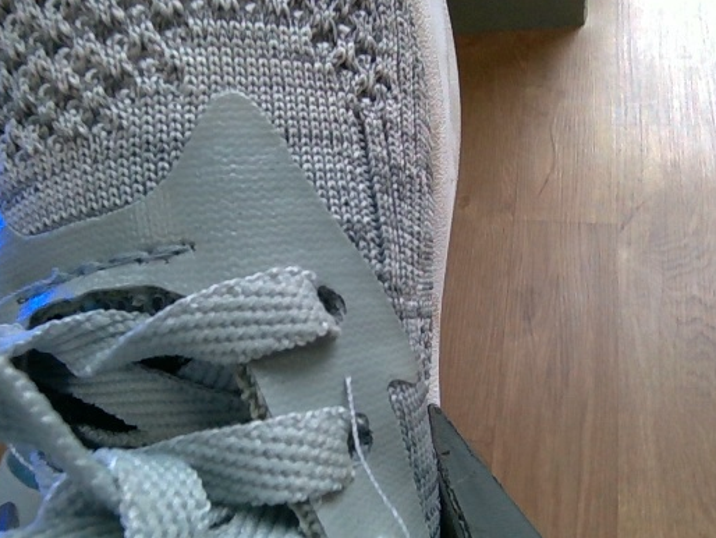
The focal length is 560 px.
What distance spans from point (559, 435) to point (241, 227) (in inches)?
18.13

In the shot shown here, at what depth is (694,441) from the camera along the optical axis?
43.9 centimetres

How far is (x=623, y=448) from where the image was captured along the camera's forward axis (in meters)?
0.450

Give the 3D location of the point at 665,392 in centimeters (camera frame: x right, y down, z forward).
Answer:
(26.3, 10.5, 46.3)

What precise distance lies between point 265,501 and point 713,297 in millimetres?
544

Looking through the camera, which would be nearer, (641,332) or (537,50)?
(641,332)

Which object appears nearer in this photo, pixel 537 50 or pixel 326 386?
pixel 326 386

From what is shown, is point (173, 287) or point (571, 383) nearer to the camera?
point (173, 287)

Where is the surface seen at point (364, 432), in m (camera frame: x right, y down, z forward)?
(0.001, 0.021, 0.071)

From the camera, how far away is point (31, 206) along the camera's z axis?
78 millimetres

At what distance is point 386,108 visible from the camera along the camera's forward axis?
0.083m

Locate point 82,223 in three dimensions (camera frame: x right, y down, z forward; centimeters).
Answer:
(-3.6, -0.6, 7.4)

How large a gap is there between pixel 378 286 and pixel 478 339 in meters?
0.472

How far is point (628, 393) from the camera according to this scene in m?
0.464

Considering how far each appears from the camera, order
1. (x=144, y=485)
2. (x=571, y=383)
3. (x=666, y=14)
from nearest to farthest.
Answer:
(x=144, y=485), (x=571, y=383), (x=666, y=14)

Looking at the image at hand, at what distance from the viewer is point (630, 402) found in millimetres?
466

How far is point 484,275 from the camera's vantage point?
559mm

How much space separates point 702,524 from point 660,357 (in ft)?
0.450

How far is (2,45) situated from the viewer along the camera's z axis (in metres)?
0.077

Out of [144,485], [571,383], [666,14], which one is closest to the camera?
[144,485]

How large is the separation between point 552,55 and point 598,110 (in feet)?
0.325

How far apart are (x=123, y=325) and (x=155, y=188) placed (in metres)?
0.018

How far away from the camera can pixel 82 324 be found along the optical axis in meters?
0.065
